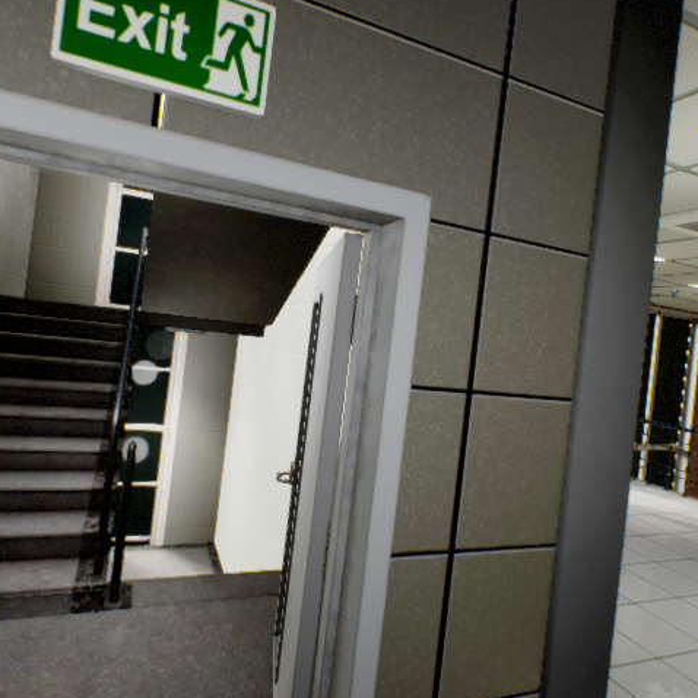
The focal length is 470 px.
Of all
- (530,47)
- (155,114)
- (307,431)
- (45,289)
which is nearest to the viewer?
(155,114)

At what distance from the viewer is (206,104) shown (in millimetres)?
1099

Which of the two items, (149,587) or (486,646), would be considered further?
(149,587)

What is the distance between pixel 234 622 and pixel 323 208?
2.53m

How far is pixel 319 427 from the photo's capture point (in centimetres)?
168

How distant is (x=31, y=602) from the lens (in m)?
2.51

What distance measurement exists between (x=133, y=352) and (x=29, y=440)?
4.53 ft

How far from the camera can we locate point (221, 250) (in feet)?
13.8

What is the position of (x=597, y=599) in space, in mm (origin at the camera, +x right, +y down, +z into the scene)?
(866, 877, 1762)

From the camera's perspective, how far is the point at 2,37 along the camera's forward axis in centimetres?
92

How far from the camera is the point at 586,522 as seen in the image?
1712 mm

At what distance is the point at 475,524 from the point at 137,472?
6.71 m

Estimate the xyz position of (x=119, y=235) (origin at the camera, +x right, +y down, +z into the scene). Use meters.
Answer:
(-3.45, -1.69, 6.65)

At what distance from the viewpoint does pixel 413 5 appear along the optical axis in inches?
52.2

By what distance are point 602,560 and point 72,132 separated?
2.09m

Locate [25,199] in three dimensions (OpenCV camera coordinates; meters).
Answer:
(-4.08, -1.88, 5.49)

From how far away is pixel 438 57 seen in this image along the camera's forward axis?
1374 mm

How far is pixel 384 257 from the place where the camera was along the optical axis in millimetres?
1435

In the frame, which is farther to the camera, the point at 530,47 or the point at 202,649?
the point at 202,649

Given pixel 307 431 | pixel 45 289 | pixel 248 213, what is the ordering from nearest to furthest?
1. pixel 307 431
2. pixel 248 213
3. pixel 45 289

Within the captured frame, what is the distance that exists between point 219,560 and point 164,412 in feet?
7.67

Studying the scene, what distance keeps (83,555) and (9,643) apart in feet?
1.97

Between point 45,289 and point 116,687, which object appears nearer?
point 116,687
